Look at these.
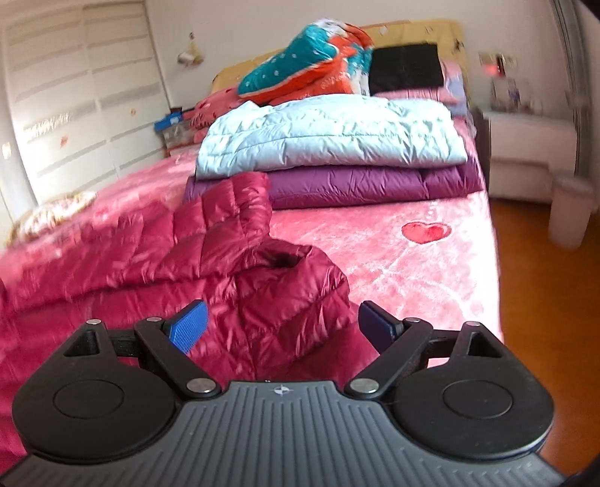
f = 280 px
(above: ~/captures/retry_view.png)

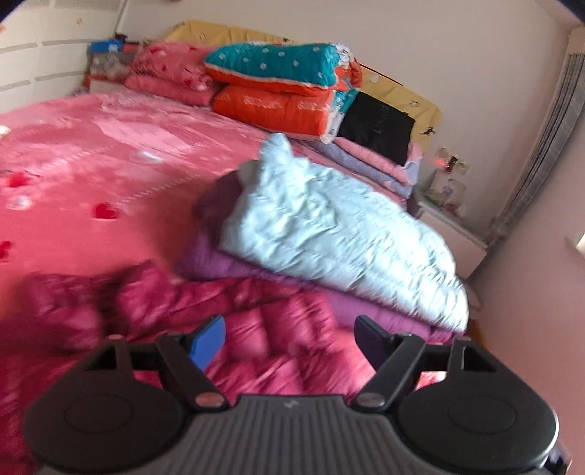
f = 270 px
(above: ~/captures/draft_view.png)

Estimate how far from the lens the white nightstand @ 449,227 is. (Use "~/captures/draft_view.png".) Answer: Somewhere near 1.251 m.
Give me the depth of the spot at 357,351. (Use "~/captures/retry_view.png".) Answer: Maybe 0.160 m.
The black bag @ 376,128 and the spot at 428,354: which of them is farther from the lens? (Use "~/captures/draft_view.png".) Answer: My answer is the black bag @ 376,128.
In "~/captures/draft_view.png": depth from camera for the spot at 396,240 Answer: The depth is 0.374 m.
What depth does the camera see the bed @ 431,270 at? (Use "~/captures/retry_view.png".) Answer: I'd estimate 0.246 m.
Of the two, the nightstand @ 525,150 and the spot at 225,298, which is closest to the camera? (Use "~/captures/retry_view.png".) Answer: The spot at 225,298 is closer.
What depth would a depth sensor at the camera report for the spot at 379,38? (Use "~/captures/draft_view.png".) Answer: Roughly 1.168 m from the viewpoint.
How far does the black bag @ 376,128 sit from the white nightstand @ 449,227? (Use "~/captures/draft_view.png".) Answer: I'd say 0.634 m.
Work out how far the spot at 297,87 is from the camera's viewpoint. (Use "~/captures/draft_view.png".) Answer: Maybe 0.940 m.
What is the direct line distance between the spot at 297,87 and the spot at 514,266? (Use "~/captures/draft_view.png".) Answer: 1.478 m
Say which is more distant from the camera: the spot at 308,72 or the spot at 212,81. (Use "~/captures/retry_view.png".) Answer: That would be the spot at 212,81.
